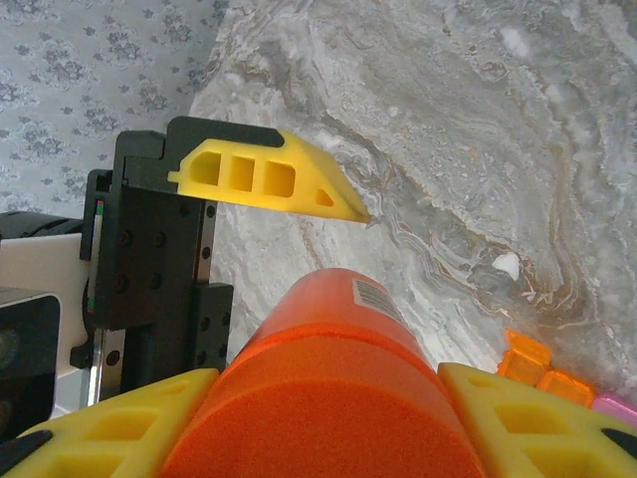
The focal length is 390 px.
Relative to the camera, the surface at (421, 132) sits at a depth of 35.7 cm.
Comparing how far the surface at (459, 23) and the surface at (553, 320) are from the camera, the farther is the surface at (459, 23).
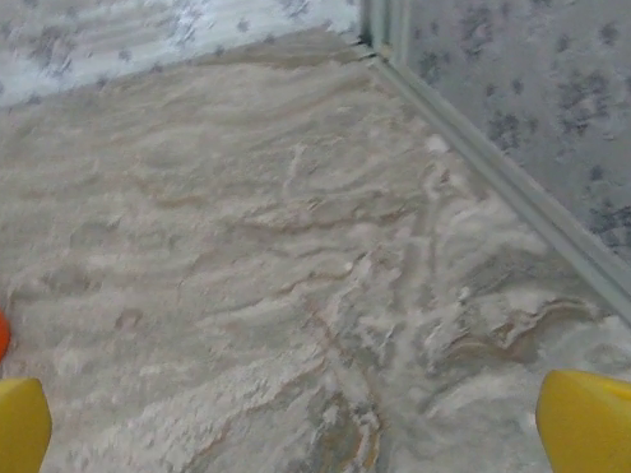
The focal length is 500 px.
Relative to the camera, the surface at (3, 78) sits at a depth of 42.0 cm.
Comparing how far the surface at (196, 449) and the surface at (408, 195) are from the camera, the farther is the surface at (408, 195).
